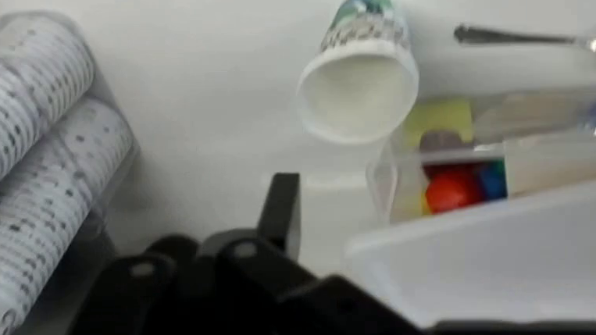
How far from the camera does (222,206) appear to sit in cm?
70.6

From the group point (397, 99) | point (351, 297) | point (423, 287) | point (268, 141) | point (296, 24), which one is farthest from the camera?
point (268, 141)

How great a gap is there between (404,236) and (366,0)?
205 mm

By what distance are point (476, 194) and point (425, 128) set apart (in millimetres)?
72

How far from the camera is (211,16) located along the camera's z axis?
0.523 meters

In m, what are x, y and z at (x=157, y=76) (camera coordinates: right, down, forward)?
(-0.141, -0.092, 0.586)

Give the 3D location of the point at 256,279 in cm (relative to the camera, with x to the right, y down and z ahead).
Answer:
(-0.7, 2.1, 10.8)

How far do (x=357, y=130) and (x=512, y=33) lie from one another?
16.3cm

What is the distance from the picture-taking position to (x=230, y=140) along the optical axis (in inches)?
24.69

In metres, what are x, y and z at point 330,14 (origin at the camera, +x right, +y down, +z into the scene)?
(0.029, -0.134, 0.493)

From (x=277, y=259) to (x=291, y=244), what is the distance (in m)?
0.015

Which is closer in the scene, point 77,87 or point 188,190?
point 77,87

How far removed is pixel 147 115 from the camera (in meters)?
0.626

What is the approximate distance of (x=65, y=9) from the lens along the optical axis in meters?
0.555

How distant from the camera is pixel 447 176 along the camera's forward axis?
0.498m

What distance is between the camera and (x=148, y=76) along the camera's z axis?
23.19 inches

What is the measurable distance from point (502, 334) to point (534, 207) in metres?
0.385

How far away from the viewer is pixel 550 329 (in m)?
0.095

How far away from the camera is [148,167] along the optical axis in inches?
26.98

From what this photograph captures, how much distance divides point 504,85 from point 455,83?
0.141ft

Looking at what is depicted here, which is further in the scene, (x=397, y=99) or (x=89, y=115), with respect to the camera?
(x=89, y=115)

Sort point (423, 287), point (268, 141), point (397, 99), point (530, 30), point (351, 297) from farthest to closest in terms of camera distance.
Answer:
point (268, 141)
point (423, 287)
point (530, 30)
point (397, 99)
point (351, 297)

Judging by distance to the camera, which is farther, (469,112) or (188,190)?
(188,190)
